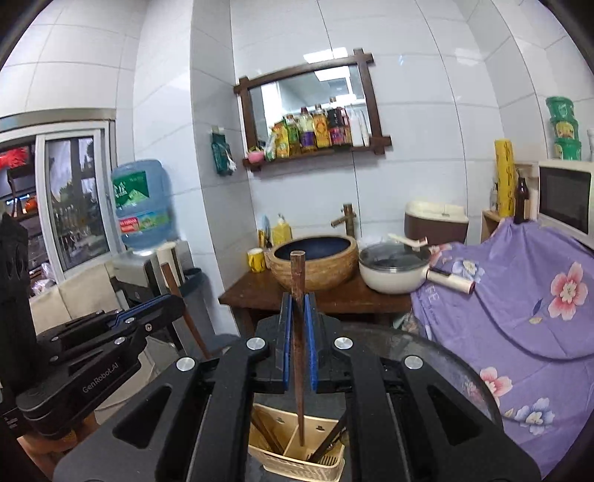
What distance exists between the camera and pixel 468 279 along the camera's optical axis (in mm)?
566

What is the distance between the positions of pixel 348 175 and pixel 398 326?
74.4 cm

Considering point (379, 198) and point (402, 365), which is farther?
point (379, 198)

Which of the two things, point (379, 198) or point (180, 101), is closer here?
point (180, 101)

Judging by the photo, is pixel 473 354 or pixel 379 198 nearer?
pixel 473 354

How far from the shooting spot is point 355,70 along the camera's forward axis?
0.909 metres

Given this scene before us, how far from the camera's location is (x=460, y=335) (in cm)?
53.9

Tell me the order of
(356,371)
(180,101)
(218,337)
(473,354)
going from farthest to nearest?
(218,337), (180,101), (473,354), (356,371)

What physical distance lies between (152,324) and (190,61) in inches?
45.56

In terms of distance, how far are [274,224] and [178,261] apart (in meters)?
0.606

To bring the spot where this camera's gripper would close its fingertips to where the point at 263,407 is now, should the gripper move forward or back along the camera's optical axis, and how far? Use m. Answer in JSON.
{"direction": "forward", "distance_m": 0.127}

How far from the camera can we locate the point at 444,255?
2.355 feet

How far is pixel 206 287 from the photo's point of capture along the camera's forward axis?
105.1 cm

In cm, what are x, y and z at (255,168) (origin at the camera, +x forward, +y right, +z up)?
(119.6, -22.5, 38.7)

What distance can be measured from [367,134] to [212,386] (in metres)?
1.115

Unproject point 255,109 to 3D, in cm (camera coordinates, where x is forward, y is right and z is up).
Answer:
(113.2, -23.3, 73.8)

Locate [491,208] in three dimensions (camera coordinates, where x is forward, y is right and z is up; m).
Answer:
(0.856, 1.011, 0.157)

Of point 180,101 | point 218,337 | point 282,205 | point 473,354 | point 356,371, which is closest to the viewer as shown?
point 356,371

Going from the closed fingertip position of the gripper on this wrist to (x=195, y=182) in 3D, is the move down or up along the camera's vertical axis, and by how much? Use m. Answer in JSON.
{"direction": "up", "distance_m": 0.281}

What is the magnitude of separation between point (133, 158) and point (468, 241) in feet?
6.251

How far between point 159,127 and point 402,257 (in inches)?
48.54

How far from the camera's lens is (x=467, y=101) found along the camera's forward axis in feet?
2.499

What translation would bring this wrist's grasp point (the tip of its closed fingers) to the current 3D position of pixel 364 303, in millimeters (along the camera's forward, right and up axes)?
(618, 232, -188)

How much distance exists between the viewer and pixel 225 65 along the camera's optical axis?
3.257 feet

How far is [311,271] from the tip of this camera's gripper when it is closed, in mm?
694

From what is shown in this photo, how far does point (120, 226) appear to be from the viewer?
0.796m

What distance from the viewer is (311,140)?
1.012 m
